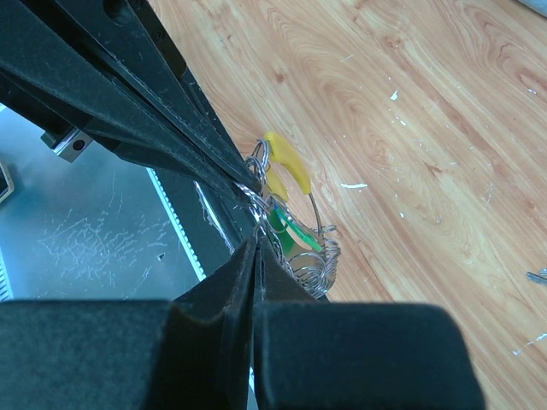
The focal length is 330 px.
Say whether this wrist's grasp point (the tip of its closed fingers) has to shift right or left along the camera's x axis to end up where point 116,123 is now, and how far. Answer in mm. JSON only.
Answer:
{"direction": "left", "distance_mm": 46}

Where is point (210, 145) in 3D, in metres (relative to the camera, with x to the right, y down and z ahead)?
(-0.023, -0.022, 0.127)

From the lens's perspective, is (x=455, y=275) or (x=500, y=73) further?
(x=500, y=73)

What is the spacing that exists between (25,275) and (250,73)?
1.745 feet

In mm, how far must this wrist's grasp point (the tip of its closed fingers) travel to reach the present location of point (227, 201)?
356

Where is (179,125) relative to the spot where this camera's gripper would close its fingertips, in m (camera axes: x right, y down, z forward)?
(-0.027, -0.048, -0.028)

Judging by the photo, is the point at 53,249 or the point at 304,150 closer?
the point at 304,150

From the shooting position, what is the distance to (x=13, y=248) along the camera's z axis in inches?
24.02

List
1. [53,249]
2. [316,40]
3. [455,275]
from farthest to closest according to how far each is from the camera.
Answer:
[53,249] → [316,40] → [455,275]

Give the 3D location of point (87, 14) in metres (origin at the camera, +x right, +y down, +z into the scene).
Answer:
(-0.058, -0.059, 0.103)

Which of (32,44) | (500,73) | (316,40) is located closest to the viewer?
(32,44)

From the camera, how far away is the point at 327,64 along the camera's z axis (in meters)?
0.496

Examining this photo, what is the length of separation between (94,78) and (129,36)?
1.8cm

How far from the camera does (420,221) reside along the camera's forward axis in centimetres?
41.3

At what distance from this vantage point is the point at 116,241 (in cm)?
54.4

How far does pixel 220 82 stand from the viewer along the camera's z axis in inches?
21.64

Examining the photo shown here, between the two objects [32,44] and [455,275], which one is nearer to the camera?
[32,44]

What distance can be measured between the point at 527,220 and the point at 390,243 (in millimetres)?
154

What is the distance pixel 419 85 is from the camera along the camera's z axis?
1.471ft

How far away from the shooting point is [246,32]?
554 mm

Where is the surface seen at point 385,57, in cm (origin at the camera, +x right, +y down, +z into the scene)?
(16.4, -20.7, 47.1)

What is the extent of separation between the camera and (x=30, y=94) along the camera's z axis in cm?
12.7

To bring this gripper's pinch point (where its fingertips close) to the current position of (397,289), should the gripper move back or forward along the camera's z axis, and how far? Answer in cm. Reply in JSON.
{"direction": "forward", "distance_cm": 25.6}

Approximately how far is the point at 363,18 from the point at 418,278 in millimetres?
383

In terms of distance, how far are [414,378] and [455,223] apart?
1.402ft

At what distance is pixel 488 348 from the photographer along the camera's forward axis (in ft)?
1.196

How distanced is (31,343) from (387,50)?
53.3 centimetres
